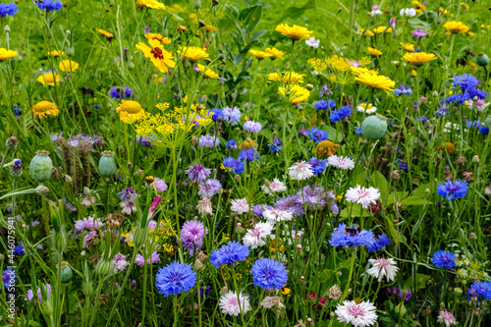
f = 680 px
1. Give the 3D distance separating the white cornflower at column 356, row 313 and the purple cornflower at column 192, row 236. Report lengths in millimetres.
about 212 mm
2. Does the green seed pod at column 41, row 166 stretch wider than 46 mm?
no
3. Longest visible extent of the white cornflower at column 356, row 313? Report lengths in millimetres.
about 42 mm
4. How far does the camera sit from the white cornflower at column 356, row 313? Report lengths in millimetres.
about 683 mm
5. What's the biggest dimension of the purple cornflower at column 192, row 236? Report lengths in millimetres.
about 42 mm
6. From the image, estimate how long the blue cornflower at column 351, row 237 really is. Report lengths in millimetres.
about 46 mm
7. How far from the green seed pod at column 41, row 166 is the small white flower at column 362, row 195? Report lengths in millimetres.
about 350 mm
